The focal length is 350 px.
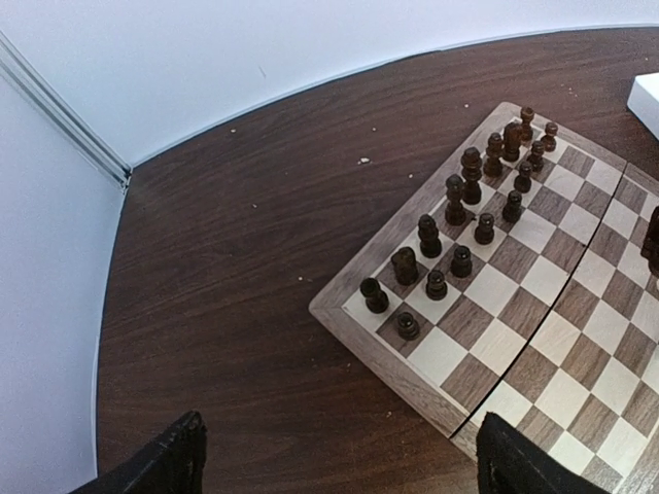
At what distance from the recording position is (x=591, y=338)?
191mm

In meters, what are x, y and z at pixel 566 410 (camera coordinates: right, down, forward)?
(0.147, 0.099, 0.176)

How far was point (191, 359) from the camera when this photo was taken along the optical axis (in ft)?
0.984

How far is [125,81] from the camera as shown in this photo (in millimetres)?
399

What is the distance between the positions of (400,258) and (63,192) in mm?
487

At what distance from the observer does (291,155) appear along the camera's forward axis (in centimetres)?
38.8

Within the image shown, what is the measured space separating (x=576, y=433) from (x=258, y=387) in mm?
242

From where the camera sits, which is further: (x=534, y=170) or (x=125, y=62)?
(x=125, y=62)

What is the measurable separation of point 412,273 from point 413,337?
44 mm

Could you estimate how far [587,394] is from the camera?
17.6 cm

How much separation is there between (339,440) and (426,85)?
396mm

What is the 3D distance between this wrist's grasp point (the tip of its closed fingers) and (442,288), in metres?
0.157

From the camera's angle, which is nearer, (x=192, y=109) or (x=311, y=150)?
(x=311, y=150)

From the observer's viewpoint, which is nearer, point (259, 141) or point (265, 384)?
point (265, 384)

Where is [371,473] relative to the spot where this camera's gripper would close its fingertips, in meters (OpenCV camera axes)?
(0.022, 0.103, 0.123)

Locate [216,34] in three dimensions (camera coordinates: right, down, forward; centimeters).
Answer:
(-16.4, -29.7, 37.9)

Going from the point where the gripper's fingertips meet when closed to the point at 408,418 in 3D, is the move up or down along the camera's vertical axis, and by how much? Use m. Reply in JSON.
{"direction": "down", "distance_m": 0.064}

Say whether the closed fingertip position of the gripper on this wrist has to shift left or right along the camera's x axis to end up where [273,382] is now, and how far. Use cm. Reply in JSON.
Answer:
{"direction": "left", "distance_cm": 5.5}

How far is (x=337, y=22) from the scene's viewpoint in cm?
39.4

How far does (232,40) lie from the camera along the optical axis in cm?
39.2

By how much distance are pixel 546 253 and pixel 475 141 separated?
128 mm

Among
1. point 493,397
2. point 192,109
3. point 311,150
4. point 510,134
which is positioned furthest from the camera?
point 192,109

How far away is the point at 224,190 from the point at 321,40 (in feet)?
0.814

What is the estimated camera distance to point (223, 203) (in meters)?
0.383

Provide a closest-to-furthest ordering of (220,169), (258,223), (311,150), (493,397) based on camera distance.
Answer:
1. (493,397)
2. (258,223)
3. (311,150)
4. (220,169)

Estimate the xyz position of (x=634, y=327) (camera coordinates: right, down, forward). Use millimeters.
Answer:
(211, 51, 182)

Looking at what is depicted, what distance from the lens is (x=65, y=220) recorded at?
38.7cm
